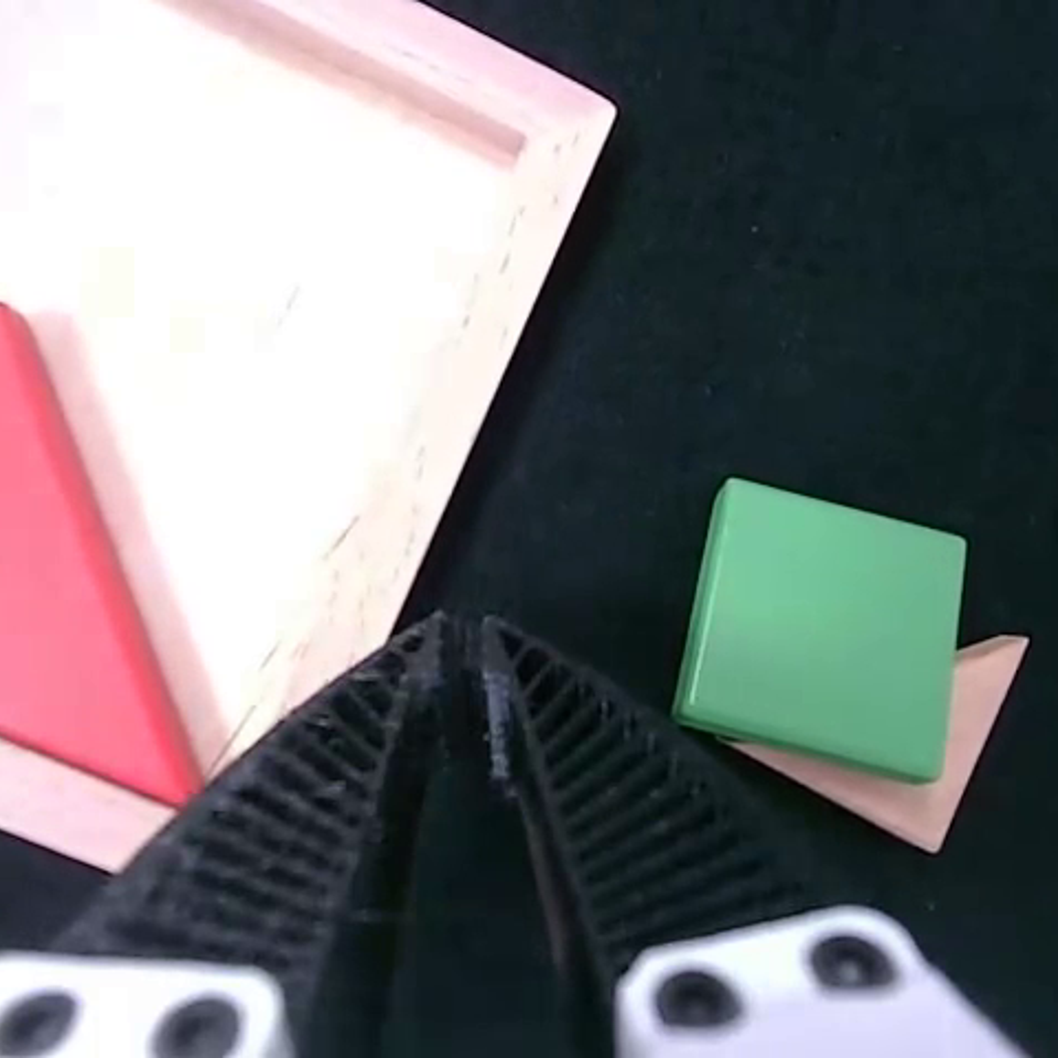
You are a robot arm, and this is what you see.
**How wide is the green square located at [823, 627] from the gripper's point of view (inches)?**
1.4 in

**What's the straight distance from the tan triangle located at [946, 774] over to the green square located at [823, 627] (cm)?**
3.0 cm

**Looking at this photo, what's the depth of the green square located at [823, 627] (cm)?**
13.5 cm

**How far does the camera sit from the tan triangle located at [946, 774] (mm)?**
143 mm

